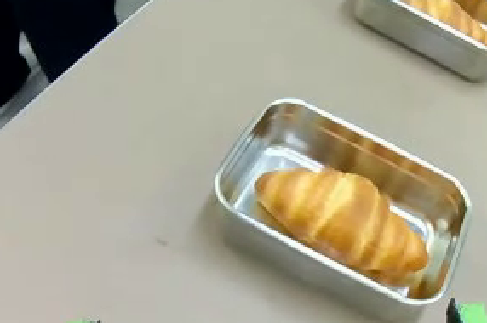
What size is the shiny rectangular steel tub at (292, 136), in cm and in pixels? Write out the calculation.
Actual size ≈ 18.9 cm
Edge pixels: (230, 154), (456, 266)
Size in the image = √((456 − 230)² + (266 − 154)²) = 252 px
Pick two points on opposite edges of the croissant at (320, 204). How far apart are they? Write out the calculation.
Actual size ≈ 14.3 cm
Edge pixels: (263, 175), (426, 257)
Size in the image = √((426 − 263)² + (257 − 175)²) = 182 px
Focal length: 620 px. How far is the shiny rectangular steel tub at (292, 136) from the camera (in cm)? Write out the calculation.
Depth = focal length × actual size ÷ size in the image = 620 × 18.9 ÷ 252 = 46.5 cm
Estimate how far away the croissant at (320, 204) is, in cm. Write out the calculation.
Depth = focal length × actual size ÷ size in the image = 620 × 14.3 ÷ 182 = 48.7 cm
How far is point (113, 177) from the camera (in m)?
0.484
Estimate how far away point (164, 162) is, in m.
0.503
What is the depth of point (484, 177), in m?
0.564
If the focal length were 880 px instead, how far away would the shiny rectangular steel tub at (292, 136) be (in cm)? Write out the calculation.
Depth = focal length × actual size ÷ size in the image = 880 × 18.9 ÷ 252 = 66.0 cm
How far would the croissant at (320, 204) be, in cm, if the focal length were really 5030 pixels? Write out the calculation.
Depth = focal length × actual size ÷ size in the image = 5030 × 14.3 ÷ 182 = 395.2 cm
